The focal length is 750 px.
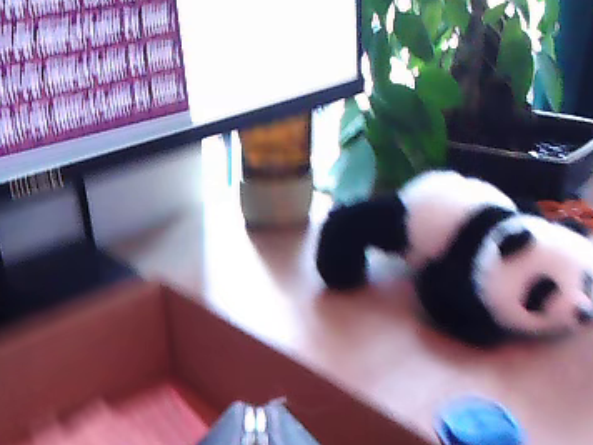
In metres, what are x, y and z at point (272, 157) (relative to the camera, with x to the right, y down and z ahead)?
(-0.019, -0.052, 0.601)

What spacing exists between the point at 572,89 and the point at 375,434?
899 millimetres

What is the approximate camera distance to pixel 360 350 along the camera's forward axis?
1.506ft

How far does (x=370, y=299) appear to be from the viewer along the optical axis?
1.700 ft

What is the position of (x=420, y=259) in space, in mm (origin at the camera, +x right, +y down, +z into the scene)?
(83, 25, 512)

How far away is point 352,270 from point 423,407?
0.14 metres

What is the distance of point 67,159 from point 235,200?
27.8 centimetres

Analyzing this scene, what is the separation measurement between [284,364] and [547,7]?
1.465ft

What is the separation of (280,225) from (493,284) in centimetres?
21.3

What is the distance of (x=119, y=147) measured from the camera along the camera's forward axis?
434 millimetres

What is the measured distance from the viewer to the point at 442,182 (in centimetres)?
52.6

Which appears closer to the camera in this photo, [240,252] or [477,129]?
[240,252]

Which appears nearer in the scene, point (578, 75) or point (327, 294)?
point (327, 294)

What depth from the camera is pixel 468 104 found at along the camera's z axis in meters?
0.67

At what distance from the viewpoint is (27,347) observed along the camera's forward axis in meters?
0.35

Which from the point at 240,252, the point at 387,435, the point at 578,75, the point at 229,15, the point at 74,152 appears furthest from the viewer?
the point at 578,75

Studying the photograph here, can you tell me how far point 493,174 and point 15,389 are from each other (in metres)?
0.46

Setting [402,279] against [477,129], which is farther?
[477,129]

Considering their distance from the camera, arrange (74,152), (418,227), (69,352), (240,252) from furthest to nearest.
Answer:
(240,252), (418,227), (74,152), (69,352)

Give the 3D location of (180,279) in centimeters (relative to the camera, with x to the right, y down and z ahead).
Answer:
(-8.5, 4.1, 54.4)

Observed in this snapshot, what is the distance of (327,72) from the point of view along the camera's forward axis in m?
0.55

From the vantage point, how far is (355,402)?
31.5cm

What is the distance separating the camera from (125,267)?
21.19 inches
